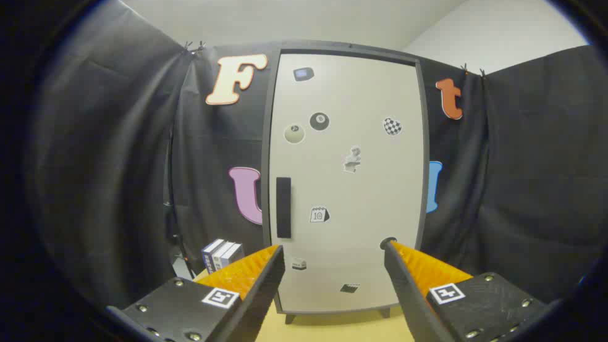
**Question:** depth of the dark vertical handle at (x=283, y=207)
(in cm) A rough figure will do.
**Answer:** Roughly 42 cm.

**Question:** How far away does pixel (x=362, y=79) sit from the point where this was shot in cm? A rough figure will do.
**Answer:** Pixel (x=362, y=79) sits about 40 cm away.

**Question:** Relative to the camera, is pixel (x=243, y=73) farther off than pixel (x=218, y=34)? Write 1 for yes and 0 for no.
**Answer:** 0

**Question:** Depth estimate for pixel (x=418, y=67), please. (in cm) A rough figure will do.
**Answer:** It's 39 cm away.

**Question:** Pixel (x=360, y=67) or pixel (x=238, y=285): which one is farther away from the camera?
**Answer:** Pixel (x=360, y=67) is the more distant one.

**Question:** depth from camera for pixel (x=325, y=293)
(in cm) A rough figure will do.
**Answer:** About 44 cm.

